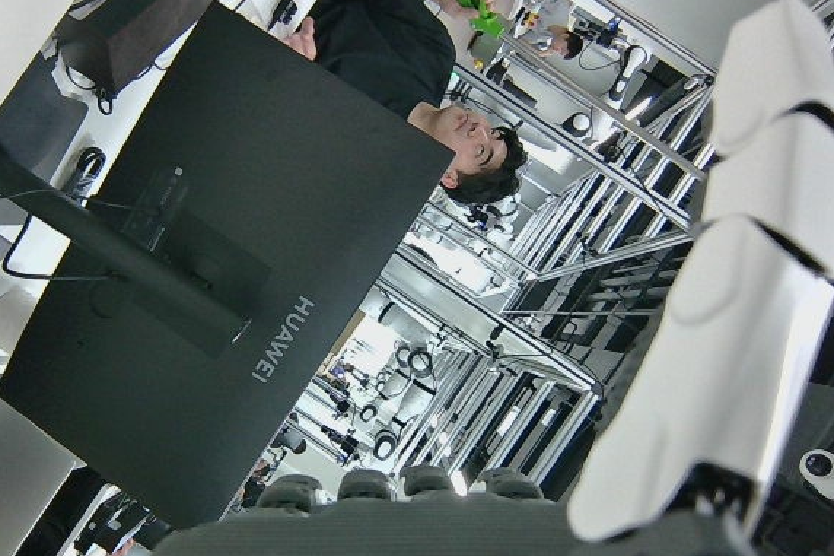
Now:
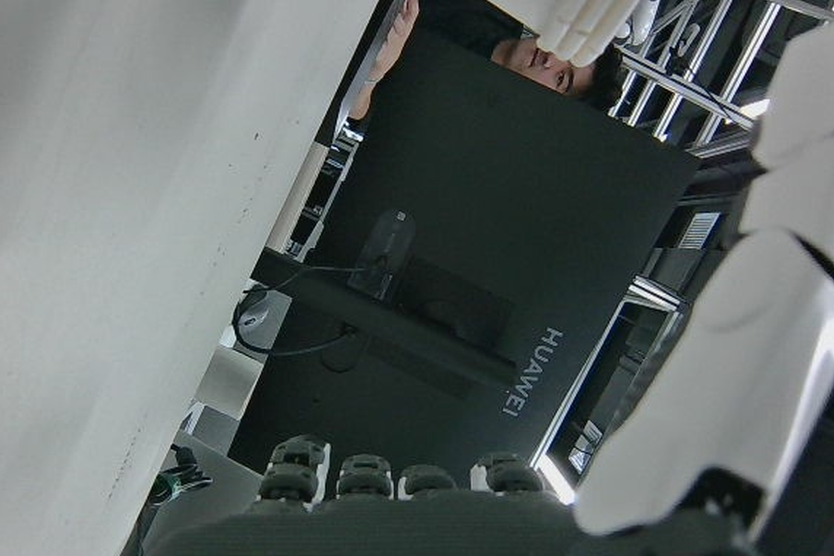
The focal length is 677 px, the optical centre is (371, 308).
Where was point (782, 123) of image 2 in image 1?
moved
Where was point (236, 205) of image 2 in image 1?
out of view
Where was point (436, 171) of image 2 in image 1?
[215, 133]
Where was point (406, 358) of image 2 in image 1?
[167, 310]
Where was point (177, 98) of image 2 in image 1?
out of view
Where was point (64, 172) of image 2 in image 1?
out of view
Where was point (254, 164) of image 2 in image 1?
out of view
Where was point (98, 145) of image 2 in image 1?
out of view
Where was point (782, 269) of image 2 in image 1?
moved
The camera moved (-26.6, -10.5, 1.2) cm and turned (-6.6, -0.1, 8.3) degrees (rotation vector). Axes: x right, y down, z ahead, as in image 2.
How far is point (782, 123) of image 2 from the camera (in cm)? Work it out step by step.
Same point in image 1: it moved, so can't triangulate
Estimated depth ≈ 9.1 cm
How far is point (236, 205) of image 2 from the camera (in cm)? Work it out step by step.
Same point in image 1: out of view, so can't triangulate
Estimated depth ≈ 38.5 cm
